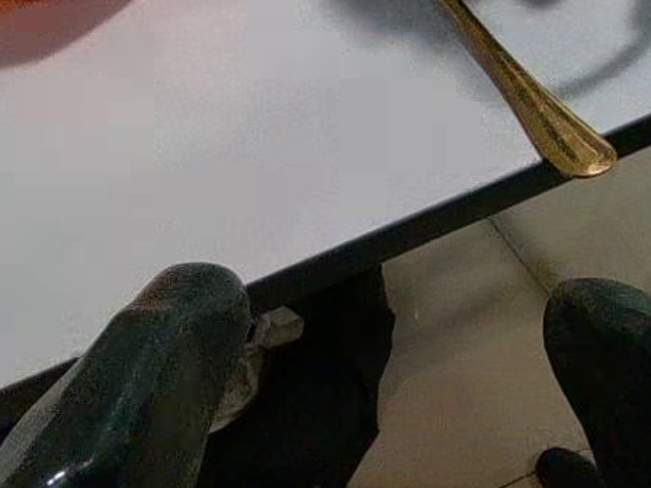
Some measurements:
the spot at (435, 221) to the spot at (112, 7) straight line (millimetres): 189
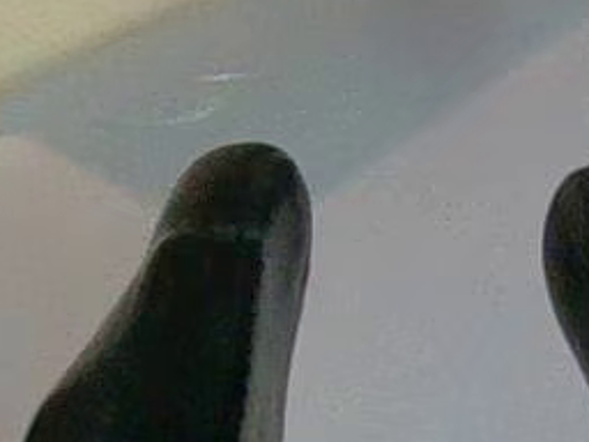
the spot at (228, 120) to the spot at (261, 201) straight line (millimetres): 501
